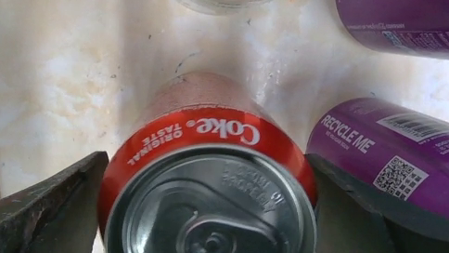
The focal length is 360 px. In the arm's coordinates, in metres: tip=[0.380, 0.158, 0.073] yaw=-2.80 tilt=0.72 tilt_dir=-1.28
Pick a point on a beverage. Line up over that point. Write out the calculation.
Beverage: pixel (208, 192)
Spot straight below the gripper: (206, 160)
Offset right in the picture ≈ -0.001 m
Offset up in the picture ≈ 0.008 m (measured in the arm's xy plane; from this camera angle, the point appears below the landing spot)
Picture right, in the arm's axes = (cos(yaw), sin(yaw)) = (cos(-2.80), sin(-2.80)) = (-0.942, -0.335)
Picture up, in the arm's axes = (-sin(yaw), cos(yaw)) = (0.335, -0.942)
Move = offset right × picture right + offset up × picture up = -0.001 × (-0.942, -0.335) + 0.008 × (0.335, -0.942) = (0.004, -0.007) m
Goal = tip + move = (0.380, 0.158) + (0.004, -0.007) = (0.384, 0.151) m
Length of the move = √(0.004² + (-0.007)²) = 0.008 m
Lined up before the move (within 0.02 m)? 0.008 < 0.02, so yes
